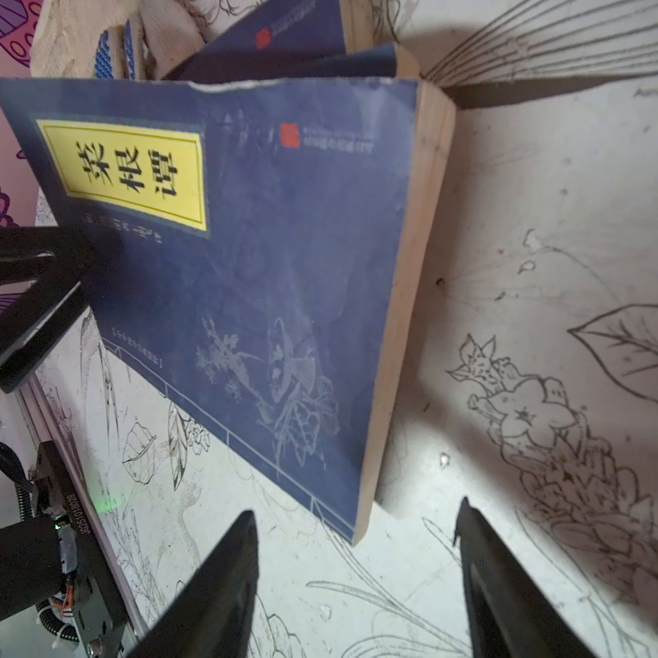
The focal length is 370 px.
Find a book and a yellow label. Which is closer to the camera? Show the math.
Book: pixel (250, 199), depth ≈ 11.6 cm
Yellow label: pixel (133, 168), depth ≈ 14.5 cm
Compare the depths: 11.6 < 14.5
Closer: book
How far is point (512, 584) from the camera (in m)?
0.068
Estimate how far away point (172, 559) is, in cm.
23.5
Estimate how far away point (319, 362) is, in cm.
11.5
